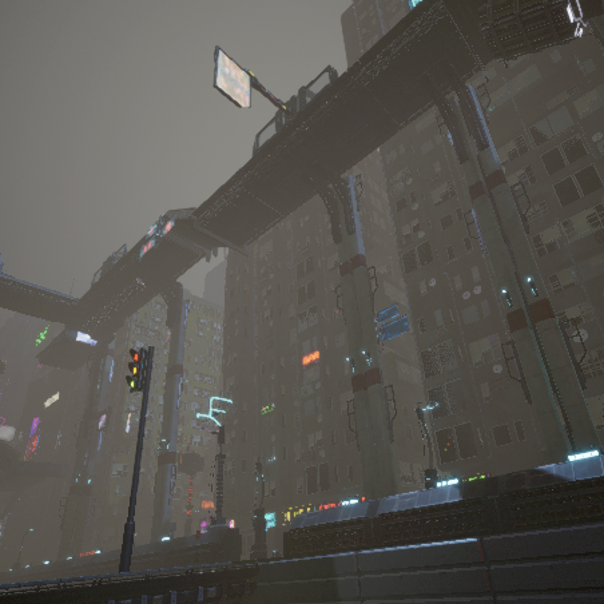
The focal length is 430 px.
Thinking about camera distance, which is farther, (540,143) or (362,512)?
(540,143)

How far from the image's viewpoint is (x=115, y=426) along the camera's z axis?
68842mm

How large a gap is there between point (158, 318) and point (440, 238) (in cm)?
6146

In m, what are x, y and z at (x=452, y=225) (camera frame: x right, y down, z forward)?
(12.42, -6.21, 34.53)

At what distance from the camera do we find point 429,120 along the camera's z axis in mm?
41034

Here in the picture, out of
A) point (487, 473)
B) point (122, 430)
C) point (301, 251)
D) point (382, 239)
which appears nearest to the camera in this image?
point (487, 473)

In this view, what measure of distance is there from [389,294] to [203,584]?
30.6m

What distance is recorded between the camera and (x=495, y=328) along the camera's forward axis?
1124 inches

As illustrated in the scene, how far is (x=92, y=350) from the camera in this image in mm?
62197

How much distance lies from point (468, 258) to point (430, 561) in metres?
23.0

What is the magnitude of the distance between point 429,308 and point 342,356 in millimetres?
10282

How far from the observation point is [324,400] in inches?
1427

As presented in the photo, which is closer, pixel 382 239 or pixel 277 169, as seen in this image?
pixel 277 169

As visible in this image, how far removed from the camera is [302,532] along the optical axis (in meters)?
21.4

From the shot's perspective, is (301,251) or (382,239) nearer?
(301,251)

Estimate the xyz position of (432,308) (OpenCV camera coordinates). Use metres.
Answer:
(9.85, 0.51, 31.24)

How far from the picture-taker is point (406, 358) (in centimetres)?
4328

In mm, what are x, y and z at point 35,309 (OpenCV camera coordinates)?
(-30912, 1213, 54459)

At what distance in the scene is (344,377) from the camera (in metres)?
37.5

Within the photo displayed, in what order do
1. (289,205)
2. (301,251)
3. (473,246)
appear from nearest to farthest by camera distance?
1. (473,246)
2. (289,205)
3. (301,251)

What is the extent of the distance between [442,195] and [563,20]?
16.2 meters

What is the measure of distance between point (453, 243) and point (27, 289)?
46543 millimetres

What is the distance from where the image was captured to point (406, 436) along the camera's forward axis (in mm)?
34821
